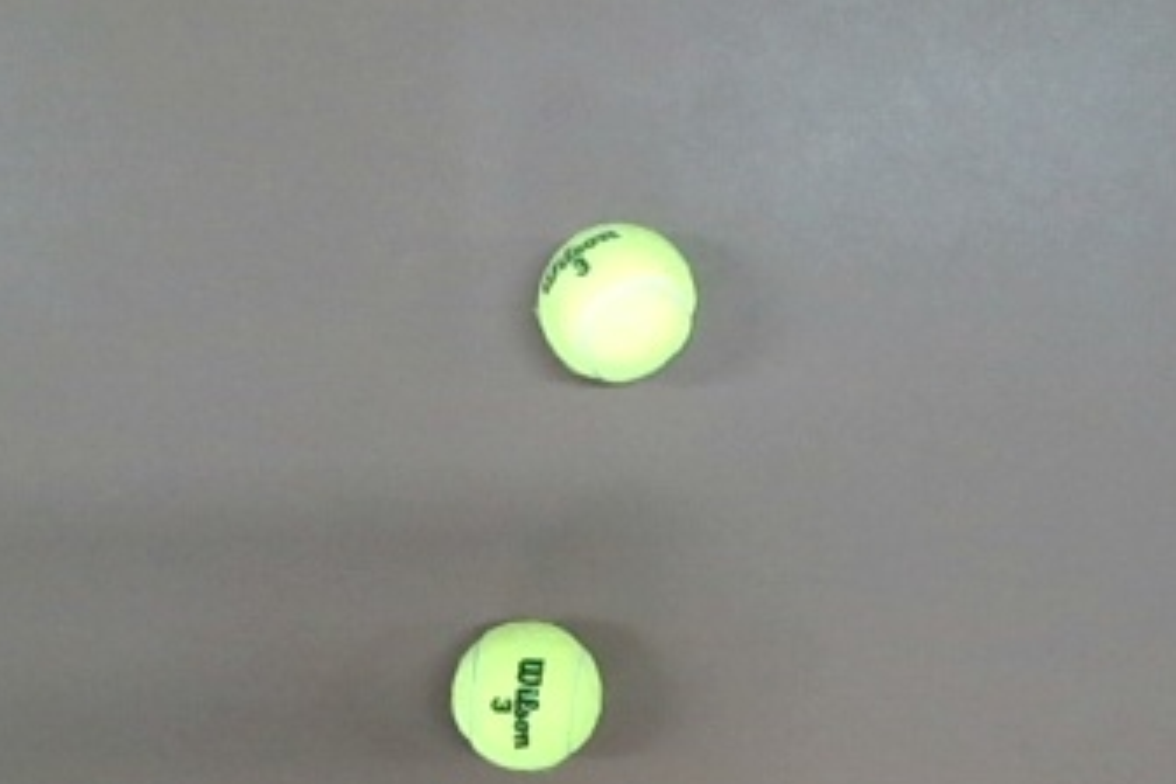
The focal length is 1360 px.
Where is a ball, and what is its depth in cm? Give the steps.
Position in the image: (617, 309)
Endpoints: (560, 357), (672, 246)
Size in the image = sqrt((672 - 560)**2 + (357 - 246)**2) = 158 px
True size ~ 6.7 cm
Distance = focal length * true size / size in the image = 1360 * 6.7 / 158 = 57.7 cm
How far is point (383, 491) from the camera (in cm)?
64.3
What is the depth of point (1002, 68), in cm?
59.8
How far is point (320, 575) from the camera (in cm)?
65.3
